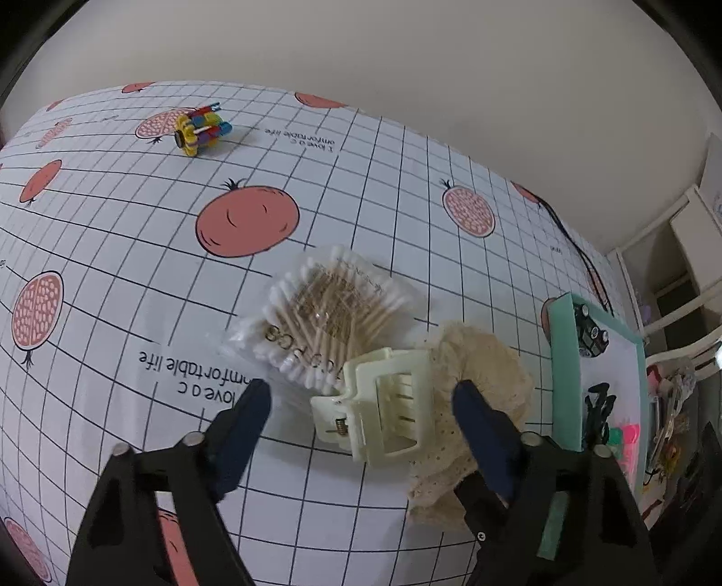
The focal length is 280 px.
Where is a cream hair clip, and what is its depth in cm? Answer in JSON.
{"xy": [384, 406], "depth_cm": 11.0}
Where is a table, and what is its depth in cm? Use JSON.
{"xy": [136, 253], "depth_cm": 13.2}
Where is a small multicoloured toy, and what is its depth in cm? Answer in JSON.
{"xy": [201, 129], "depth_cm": 15.3}
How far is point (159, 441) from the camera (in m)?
0.101
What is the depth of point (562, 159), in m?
0.308
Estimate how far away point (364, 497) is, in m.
0.123
